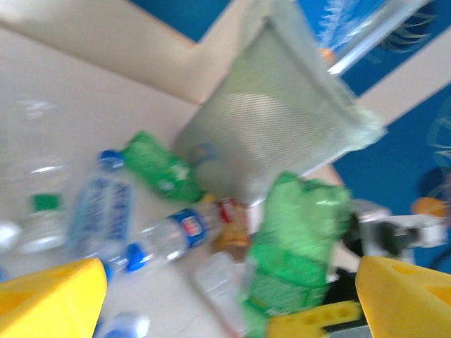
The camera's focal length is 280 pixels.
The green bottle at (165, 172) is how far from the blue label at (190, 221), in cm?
8.6 cm.
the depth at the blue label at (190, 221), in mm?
368 mm.
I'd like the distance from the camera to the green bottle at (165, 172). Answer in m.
0.408 m.
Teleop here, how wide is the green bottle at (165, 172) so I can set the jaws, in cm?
6.1 cm.
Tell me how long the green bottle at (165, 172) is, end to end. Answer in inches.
5.4 in.
